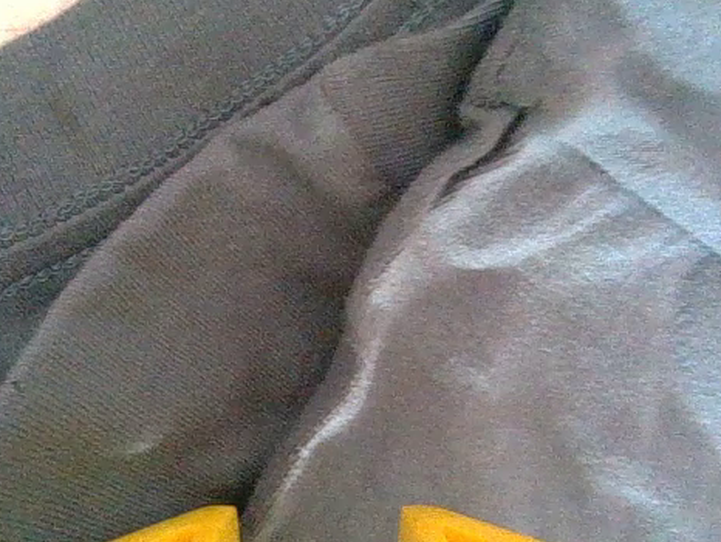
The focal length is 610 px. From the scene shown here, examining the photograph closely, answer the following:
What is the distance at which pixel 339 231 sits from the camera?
10.0 centimetres

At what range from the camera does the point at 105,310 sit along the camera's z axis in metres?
0.080

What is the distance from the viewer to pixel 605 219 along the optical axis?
0.115 metres

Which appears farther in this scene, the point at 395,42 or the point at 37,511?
the point at 395,42

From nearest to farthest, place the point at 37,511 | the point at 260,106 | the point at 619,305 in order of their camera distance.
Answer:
the point at 37,511, the point at 260,106, the point at 619,305

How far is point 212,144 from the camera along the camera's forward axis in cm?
9.2

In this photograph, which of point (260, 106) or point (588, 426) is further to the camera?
point (588, 426)

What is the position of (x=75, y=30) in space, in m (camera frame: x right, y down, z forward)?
(-0.041, -0.034, 0.086)

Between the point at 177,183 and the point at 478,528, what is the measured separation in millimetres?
64

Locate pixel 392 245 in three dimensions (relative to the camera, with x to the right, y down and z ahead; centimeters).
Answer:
(0.5, -0.4, 9.9)

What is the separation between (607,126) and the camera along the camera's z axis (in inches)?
4.33

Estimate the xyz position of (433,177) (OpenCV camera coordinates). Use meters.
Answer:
(0.012, -0.015, 0.101)

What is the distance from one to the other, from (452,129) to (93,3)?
59 millimetres

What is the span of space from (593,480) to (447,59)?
84 millimetres

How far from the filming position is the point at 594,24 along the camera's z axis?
10.9 centimetres

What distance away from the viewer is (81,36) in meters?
0.086

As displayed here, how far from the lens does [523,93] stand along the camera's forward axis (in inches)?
4.17

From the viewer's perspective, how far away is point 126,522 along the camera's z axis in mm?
82

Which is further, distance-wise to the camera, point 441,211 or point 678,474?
point 678,474

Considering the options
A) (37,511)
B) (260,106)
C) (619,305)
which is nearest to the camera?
(37,511)

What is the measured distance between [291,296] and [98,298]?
1.20 inches

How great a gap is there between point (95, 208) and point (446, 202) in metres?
0.056
